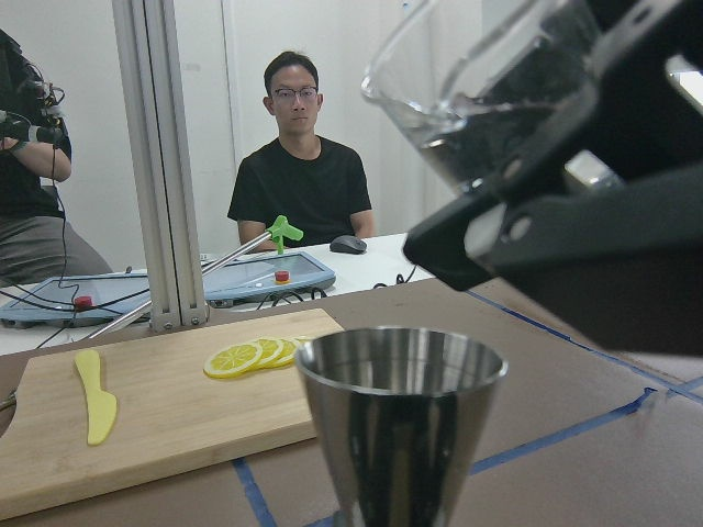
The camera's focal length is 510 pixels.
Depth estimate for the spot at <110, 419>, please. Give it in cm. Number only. 41.8
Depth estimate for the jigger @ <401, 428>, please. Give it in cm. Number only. 12.3
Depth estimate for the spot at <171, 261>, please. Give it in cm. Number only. 61.4
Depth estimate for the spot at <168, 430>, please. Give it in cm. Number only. 40.7
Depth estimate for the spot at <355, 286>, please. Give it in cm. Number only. 112.3
